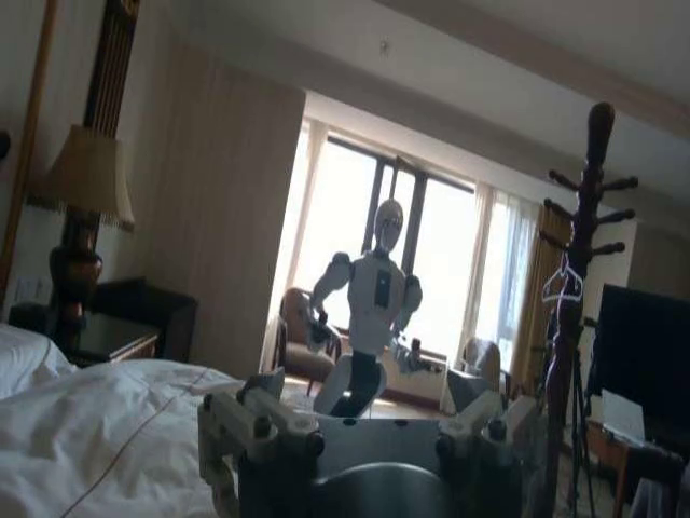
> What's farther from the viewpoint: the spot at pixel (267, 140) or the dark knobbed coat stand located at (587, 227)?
It would be the spot at pixel (267, 140).
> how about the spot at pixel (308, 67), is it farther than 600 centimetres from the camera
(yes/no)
No
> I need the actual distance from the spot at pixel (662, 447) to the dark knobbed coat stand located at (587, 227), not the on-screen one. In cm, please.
Around 266.0 centimetres.
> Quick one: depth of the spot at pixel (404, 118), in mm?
About 3458 millimetres.
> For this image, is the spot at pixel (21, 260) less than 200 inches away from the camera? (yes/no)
Yes
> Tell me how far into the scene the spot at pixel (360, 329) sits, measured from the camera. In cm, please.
I'd estimate 182.8 centimetres.
